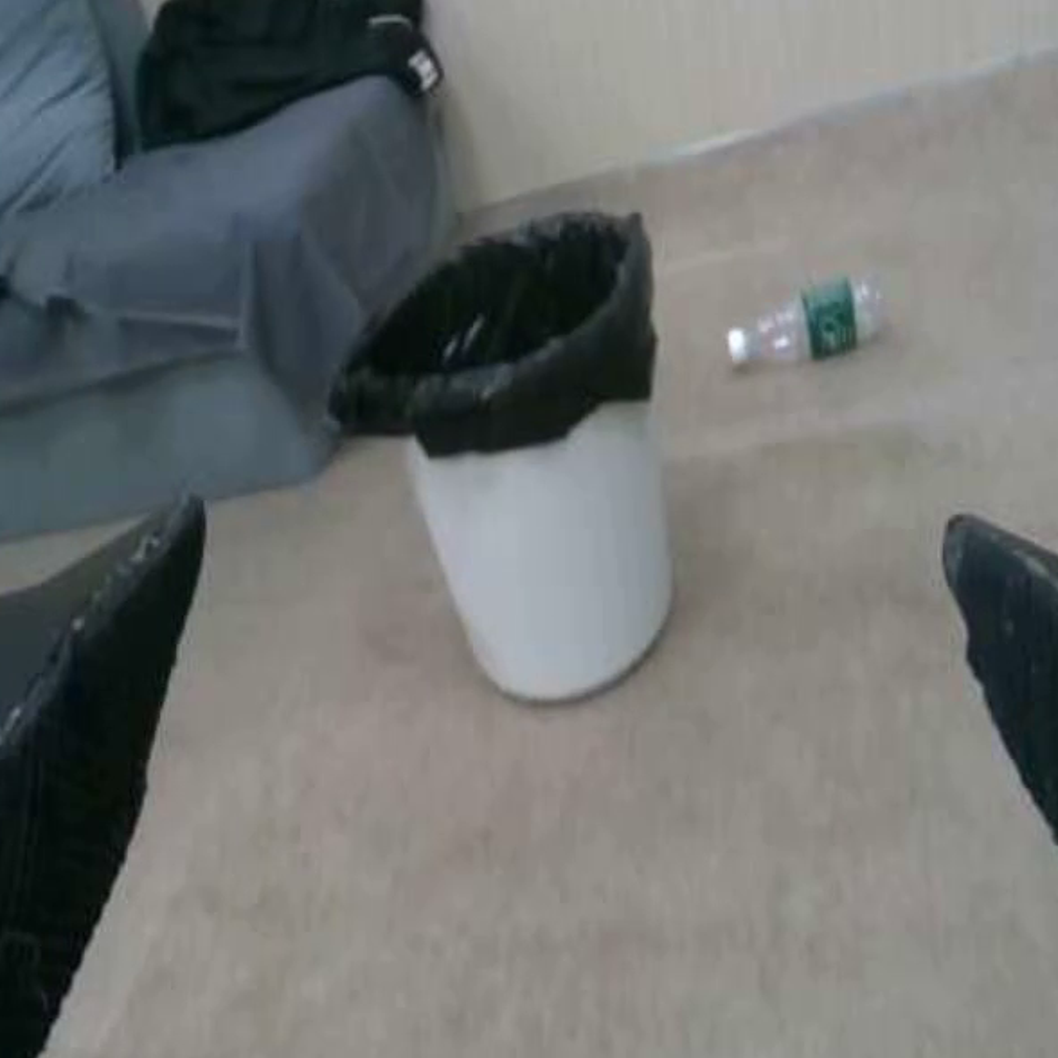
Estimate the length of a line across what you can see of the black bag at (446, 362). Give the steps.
Actual size ≈ 24.6 cm
Edge pixels: (331, 399), (651, 298)
Apparent size = √((651 - 331)² + (399 - 298)²) = 336 px
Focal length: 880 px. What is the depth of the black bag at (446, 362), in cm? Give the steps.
Depth = focal length · actual size / apparent size = 880 · 24.6 / 336 = 64.4 cm
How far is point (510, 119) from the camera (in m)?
1.676
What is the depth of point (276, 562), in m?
1.073
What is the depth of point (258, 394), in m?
1.156
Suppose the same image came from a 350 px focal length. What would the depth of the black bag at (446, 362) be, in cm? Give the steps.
Depth = focal length · actual size / apparent size = 350 · 24.6 / 336 = 25.6 cm
